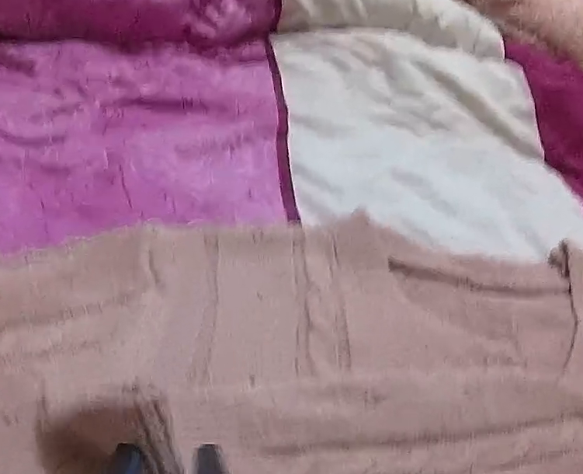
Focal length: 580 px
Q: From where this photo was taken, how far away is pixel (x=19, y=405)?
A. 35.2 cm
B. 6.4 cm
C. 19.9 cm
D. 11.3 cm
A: C.
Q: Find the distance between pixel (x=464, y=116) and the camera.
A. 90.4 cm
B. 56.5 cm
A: B.
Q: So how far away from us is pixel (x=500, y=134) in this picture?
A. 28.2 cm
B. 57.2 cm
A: B.
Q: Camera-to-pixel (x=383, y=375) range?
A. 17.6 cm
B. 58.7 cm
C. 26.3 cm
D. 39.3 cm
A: C.
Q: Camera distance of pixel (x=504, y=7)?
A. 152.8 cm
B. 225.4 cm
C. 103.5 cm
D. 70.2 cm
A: D.
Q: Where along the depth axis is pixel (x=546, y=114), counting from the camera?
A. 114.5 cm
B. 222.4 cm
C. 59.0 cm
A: C.
